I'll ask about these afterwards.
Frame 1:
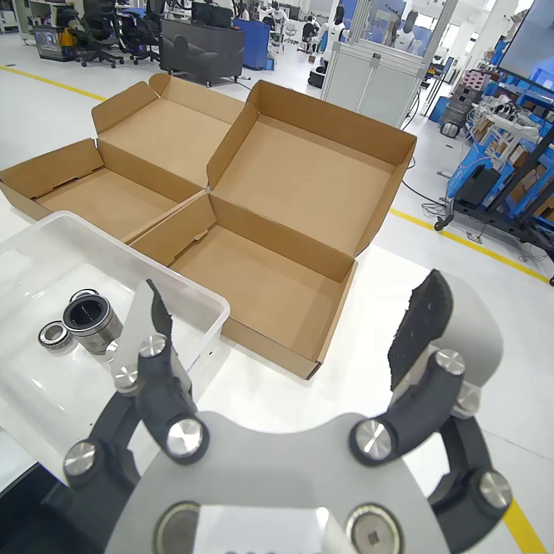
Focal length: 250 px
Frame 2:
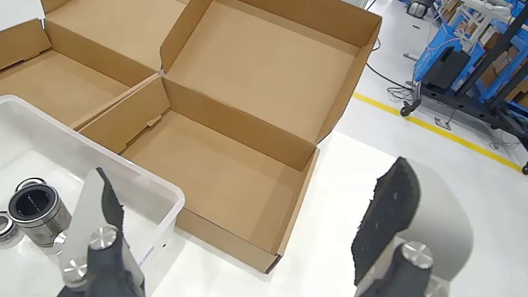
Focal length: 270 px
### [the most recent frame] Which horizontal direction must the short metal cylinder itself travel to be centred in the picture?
Right.

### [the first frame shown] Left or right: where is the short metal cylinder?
Left.

